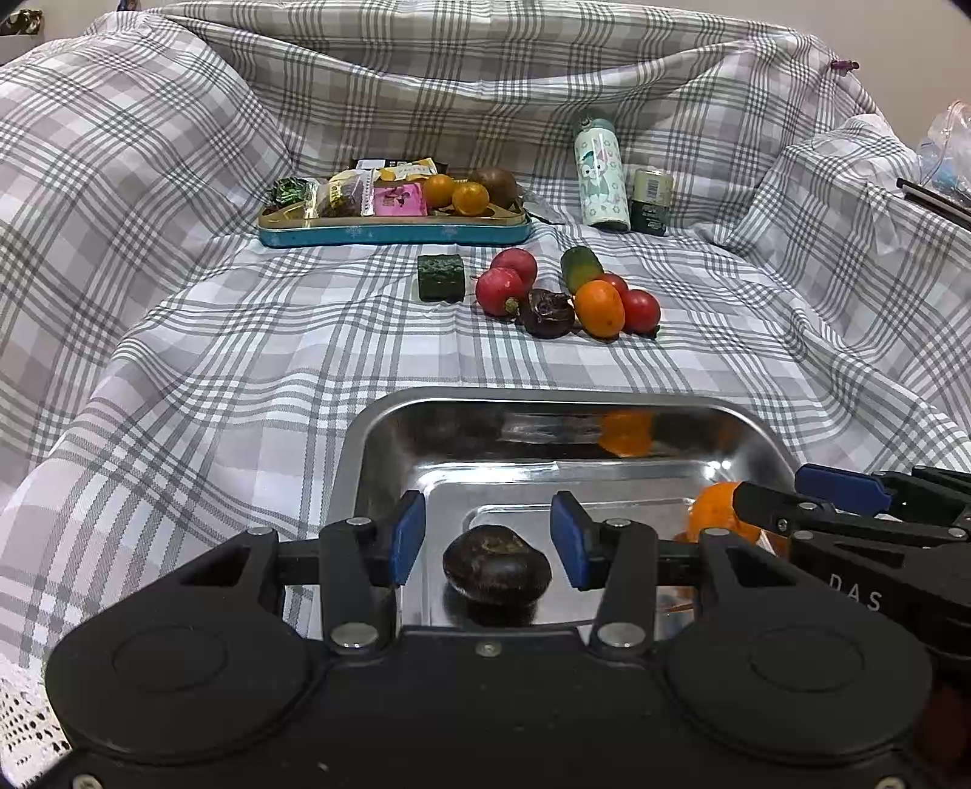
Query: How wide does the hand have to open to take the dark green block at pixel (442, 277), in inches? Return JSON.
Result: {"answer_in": 1.5}
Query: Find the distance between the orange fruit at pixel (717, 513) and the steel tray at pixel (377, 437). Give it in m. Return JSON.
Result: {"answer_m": 0.173}
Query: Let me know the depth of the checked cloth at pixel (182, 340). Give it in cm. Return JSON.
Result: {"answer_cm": 27.4}
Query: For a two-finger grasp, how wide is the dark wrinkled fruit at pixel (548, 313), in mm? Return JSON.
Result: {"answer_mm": 42}
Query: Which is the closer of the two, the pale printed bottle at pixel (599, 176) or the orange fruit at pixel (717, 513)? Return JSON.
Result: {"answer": "orange fruit"}
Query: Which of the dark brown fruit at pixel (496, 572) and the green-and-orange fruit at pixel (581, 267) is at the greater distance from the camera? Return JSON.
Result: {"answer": "green-and-orange fruit"}
